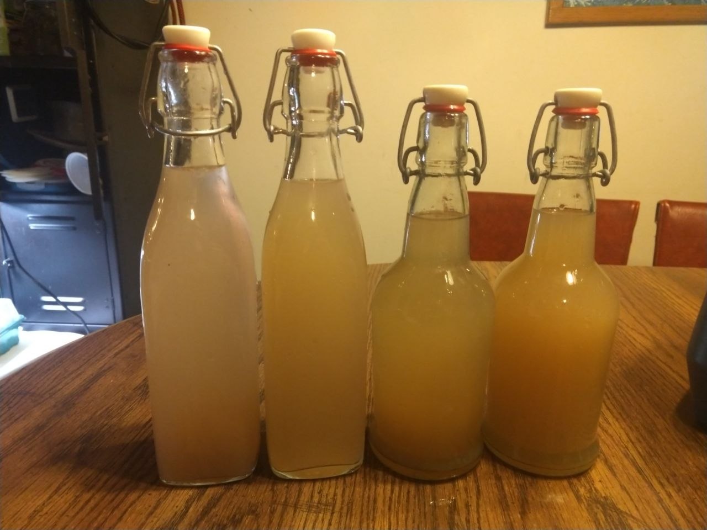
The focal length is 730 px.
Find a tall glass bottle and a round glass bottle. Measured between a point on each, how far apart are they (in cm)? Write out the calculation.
Tall glass bottle: pixel (196, 280), depth ≈ 43.1 cm
Round glass bottle: pixel (434, 314), depth ≈ 44.1 cm
Difference in the image plane ≈ 14.3 cm
Depth difference = 44.1 − 43.1 = 1.0 cm
Straight-line distance = √(difference in the image plane² + depth difference²) = √(14.3² + 1.0²) = 14.3 cm
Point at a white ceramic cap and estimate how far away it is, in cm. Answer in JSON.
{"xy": [578, 97], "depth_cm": 43.3}
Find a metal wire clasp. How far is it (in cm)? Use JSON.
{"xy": [152, 100], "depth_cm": 44.5}
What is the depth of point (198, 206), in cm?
42.9
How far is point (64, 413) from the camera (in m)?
0.55
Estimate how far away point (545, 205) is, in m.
0.47
